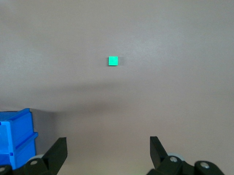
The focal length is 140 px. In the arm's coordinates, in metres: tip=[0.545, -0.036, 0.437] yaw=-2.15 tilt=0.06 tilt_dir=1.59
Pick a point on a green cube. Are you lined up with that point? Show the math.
Green cube: at (113, 60)
Where the gripper would land: (119, 86)
Offset right in the image ≈ -0.020 m
Offset up in the image ≈ 0.108 m
Image right, in the arm's axes = (cos(yaw), sin(yaw)) = (cos(-2.15), sin(-2.15)) = (-0.547, -0.837)
Image up, in the arm's axes = (-sin(yaw), cos(yaw)) = (0.837, -0.547)
Move = offset right × image right + offset up × image up = -0.020 × (-0.547, -0.837) + 0.108 × (0.837, -0.547) = (0.101, -0.042) m
Target = tip + move = (0.545, -0.036) + (0.101, -0.042) = (0.646, -0.078) m
Distance to move = √(0.101² + (-0.042)²) = 0.109 m
Lined up (within 0.02 m)? 0.109 ≥ 0.02, so no
